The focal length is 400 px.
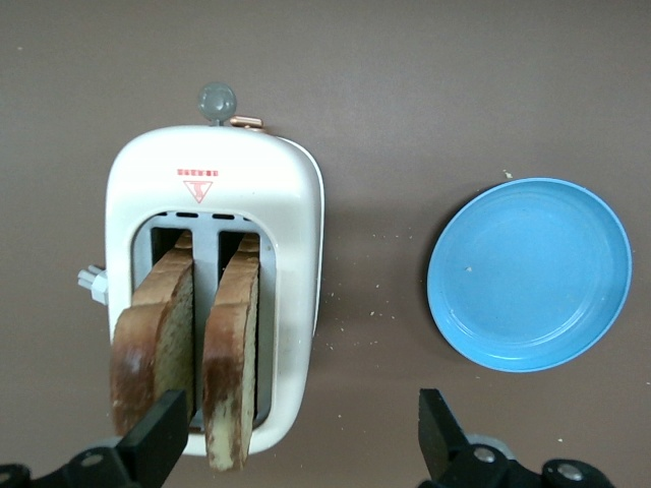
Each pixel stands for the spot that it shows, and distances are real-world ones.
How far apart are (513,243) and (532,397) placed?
0.182 metres

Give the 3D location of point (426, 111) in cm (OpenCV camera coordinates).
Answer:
(9.3, -13.0, 37.3)

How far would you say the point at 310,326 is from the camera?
0.869ft

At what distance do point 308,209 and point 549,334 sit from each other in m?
0.315

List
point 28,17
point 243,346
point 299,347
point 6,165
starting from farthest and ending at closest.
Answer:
point 6,165
point 28,17
point 299,347
point 243,346

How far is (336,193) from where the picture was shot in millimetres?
389

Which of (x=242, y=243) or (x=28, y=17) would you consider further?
(x=28, y=17)

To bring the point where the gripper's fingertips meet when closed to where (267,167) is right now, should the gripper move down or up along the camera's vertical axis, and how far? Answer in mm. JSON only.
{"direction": "up", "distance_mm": 109}

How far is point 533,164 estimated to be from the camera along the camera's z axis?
38.3cm

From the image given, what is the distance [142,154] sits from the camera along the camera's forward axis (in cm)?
22.4

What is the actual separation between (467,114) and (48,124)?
0.401 metres

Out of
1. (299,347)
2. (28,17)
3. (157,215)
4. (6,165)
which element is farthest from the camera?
(6,165)

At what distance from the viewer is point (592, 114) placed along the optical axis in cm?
37.4

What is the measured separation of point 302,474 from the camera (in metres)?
0.456

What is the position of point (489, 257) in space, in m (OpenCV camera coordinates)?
(0.162, 0.009, 0.394)

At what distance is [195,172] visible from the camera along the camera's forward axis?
225 millimetres

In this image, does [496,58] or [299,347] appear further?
[496,58]

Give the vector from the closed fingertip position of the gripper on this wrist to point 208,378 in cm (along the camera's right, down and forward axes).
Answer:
(-4.6, -0.2, 1.8)

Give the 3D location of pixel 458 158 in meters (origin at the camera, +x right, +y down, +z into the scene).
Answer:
(0.126, -0.088, 0.382)

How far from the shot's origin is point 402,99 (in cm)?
37.1

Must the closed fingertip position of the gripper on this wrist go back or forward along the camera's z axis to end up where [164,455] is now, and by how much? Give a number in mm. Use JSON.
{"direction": "back", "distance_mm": 35}

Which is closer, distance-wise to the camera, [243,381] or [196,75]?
[243,381]

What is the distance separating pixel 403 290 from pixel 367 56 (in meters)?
0.230

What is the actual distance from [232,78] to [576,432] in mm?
530

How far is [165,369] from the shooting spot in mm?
198

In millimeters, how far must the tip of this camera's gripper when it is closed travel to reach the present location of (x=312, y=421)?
308

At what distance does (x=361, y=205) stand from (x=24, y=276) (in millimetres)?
355
